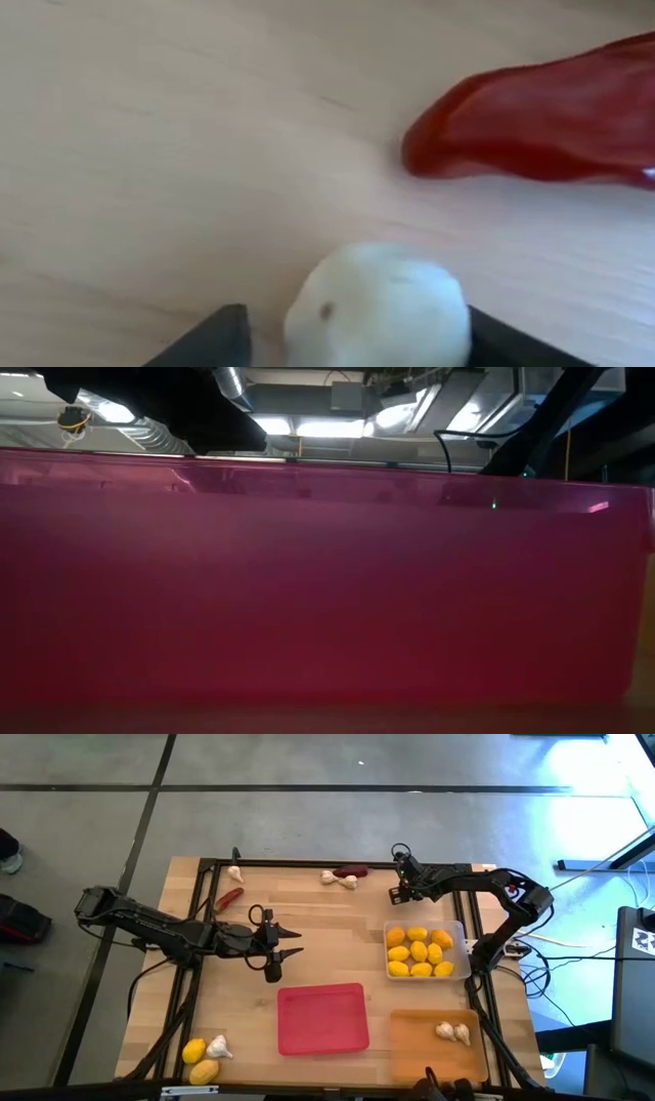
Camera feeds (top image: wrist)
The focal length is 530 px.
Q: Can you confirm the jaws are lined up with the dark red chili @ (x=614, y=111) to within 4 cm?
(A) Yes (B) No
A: (B)
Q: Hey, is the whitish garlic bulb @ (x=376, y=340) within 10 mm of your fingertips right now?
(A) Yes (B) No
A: (B)
